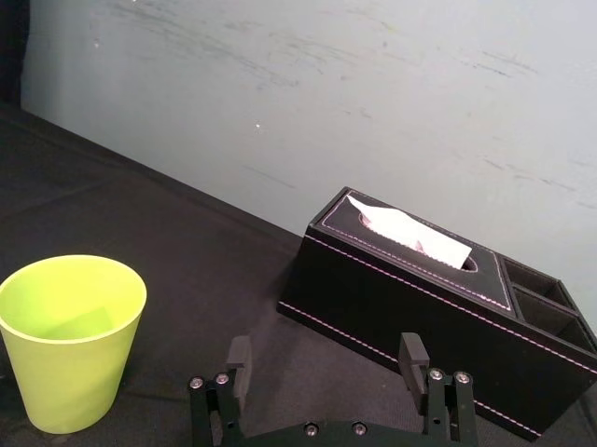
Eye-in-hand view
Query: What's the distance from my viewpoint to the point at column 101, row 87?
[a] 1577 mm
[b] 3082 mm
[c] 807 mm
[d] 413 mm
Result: [c] 807 mm
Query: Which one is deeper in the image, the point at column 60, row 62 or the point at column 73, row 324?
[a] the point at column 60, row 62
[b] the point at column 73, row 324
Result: [a] the point at column 60, row 62
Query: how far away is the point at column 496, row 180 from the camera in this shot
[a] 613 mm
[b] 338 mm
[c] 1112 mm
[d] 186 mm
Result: [a] 613 mm
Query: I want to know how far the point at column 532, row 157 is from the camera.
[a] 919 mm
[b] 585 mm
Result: [b] 585 mm
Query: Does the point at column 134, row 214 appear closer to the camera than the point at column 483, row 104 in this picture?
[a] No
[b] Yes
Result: [b] Yes
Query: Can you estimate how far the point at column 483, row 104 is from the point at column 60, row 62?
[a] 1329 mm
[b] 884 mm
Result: [b] 884 mm
